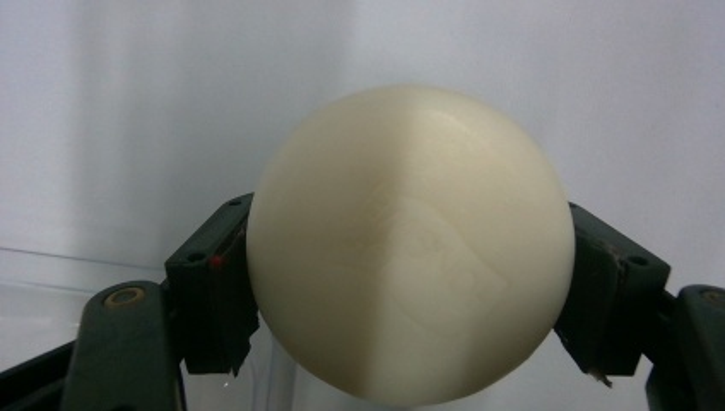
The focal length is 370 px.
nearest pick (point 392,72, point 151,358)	point 151,358
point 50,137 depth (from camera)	116 mm
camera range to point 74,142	117 mm
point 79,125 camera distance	116 mm
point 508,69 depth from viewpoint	110 mm
